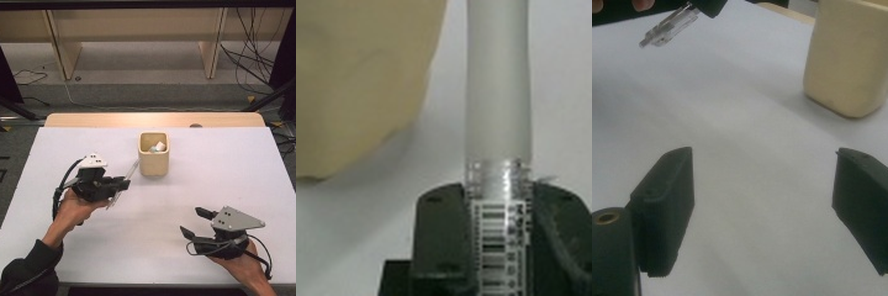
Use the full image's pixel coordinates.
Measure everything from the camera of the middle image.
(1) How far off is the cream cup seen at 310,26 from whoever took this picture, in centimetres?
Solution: 17.3 centimetres, roughly.
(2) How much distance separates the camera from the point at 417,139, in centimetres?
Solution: About 27.1 centimetres from the camera.
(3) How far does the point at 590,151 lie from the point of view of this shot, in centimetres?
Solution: The depth is 28.6 centimetres.
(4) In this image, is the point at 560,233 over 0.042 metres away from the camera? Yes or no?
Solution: yes
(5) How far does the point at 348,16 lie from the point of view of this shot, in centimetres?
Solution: Depth: 17.7 centimetres.
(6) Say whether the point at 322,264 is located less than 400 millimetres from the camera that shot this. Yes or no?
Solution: yes
